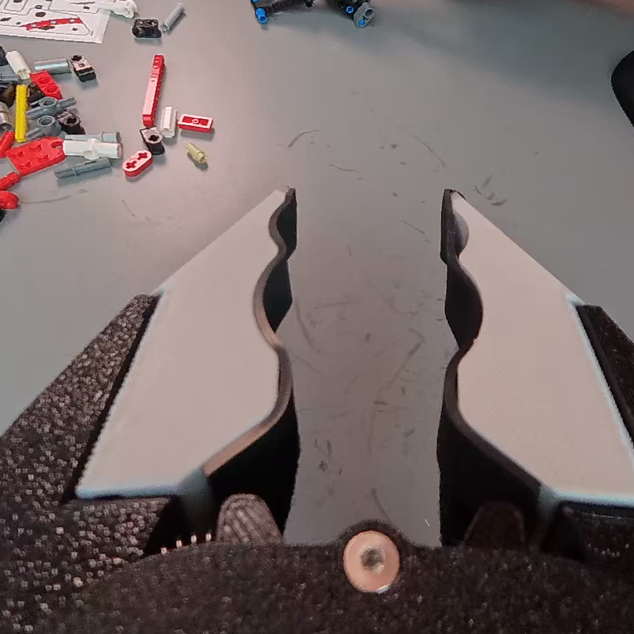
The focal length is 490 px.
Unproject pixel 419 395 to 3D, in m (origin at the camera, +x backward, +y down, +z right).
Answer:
(-0.199, 0.029, 0.043)

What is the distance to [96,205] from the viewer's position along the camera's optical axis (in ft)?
0.758

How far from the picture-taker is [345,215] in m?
0.237

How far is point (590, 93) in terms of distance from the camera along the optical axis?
0.957 ft

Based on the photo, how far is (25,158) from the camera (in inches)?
9.22

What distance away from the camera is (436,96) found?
0.281 metres

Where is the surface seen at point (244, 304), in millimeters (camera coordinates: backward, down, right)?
(-95, -3, -13)

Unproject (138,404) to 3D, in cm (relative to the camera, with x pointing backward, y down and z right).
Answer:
(-7.9, 1.2, -2.6)

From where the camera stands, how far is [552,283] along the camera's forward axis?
0.307 feet

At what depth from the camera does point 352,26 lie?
30.8cm

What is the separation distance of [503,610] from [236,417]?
42 millimetres

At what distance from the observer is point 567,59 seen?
0.308 m

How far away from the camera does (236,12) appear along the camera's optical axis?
0.305 metres
